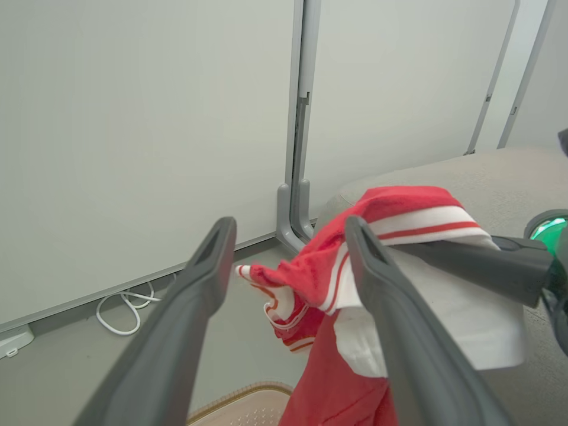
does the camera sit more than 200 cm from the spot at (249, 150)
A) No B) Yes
A
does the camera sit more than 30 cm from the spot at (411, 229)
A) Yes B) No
B
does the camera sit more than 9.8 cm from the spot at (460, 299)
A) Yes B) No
A
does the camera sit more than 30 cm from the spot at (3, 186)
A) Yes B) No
A
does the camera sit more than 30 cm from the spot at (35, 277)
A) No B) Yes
B
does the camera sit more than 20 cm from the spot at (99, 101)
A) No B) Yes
B
